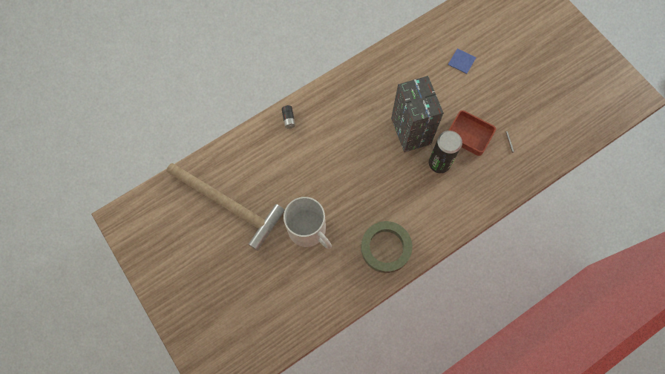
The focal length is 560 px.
Question: Based on this photo, what's the distance between the tile at pixel <462, 61> and the box at pixel <416, 113>?
a) 0.65 m
b) 0.32 m
Answer: b)

Question: How far into the scene is the spot at <110, 364>, counting from the camera?
a) 0.66 m
b) 2.10 m
c) 3.76 m
d) 1.18 m
Answer: b)

Question: What's the range from the camera to the can at pixel <444, 151>?
a) 2.54 m
b) 1.20 m
Answer: b)

Question: Work out how far the tile at pixel <462, 61> is from the camera's viewpoint.
a) 0.46 m
b) 1.41 m
c) 0.81 m
Answer: b)

Question: Next: the spot at <457, 278> or the hammer at pixel <231, 205>, which is closer to the camera?
a) the hammer at pixel <231, 205>
b) the spot at <457, 278>
Answer: a)

Question: Looking at this photo, what's the depth of the box at pixel <416, 113>?
a) 1.18 m
b) 0.69 m
c) 0.24 m
d) 0.40 m
Answer: a)

Question: Distance of the spot at <198, 101> from the lens?
a) 8.88 m
b) 16.91 m
c) 2.45 m
d) 4.66 m
Answer: c)

